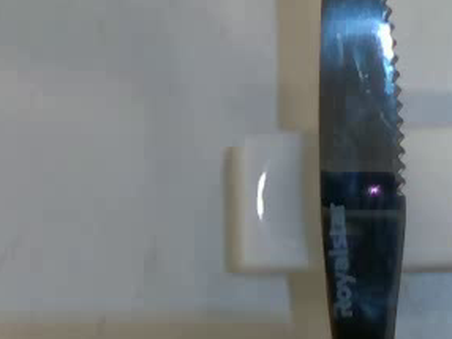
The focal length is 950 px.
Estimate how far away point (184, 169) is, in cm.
22.8
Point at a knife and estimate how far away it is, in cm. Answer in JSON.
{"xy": [359, 189], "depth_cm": 17.1}
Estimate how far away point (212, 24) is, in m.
0.227
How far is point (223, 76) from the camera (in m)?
0.227
